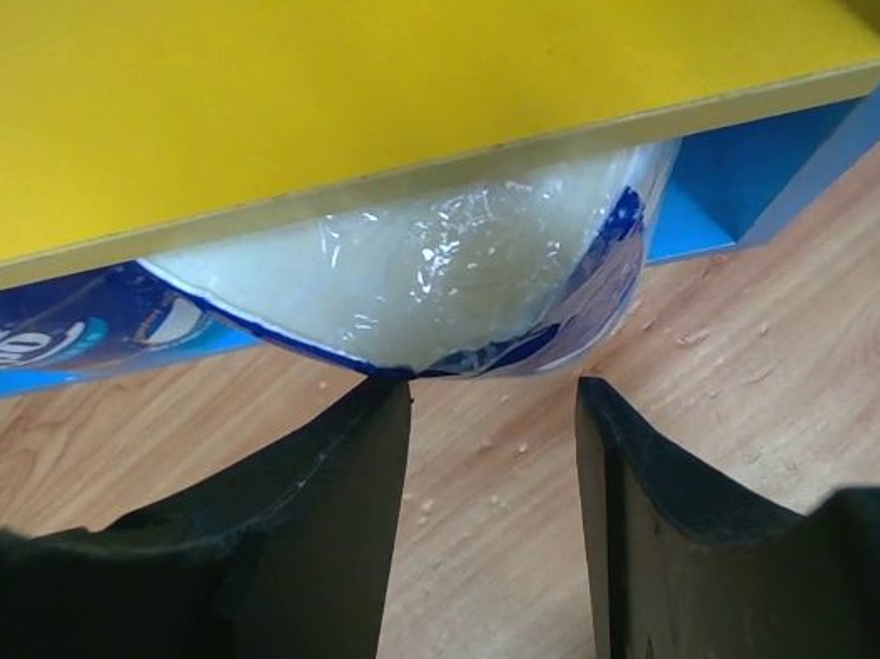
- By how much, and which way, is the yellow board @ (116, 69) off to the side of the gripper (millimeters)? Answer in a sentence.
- The TCP must translate sideways to align with the yellow board @ (116, 69), by 54 millimeters left.
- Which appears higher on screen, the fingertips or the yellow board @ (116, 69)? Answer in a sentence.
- The yellow board @ (116, 69) is higher in the picture.
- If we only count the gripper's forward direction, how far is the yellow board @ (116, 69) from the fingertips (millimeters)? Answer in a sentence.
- Only counting the approach direction, the yellow board @ (116, 69) is forward of the fingertip plane by 12 millimeters.
